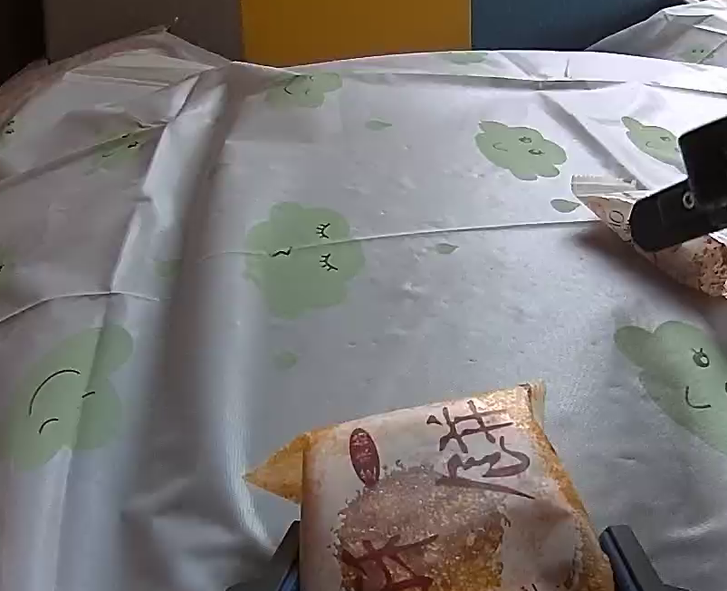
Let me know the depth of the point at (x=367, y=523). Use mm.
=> 94 mm
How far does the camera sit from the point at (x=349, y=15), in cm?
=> 84.6 cm
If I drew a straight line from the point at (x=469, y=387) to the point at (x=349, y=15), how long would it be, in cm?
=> 85.3 cm
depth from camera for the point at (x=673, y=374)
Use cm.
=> 14.9 cm
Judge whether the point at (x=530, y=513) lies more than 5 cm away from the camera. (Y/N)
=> Y
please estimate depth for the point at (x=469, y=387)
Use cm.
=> 15.2 cm
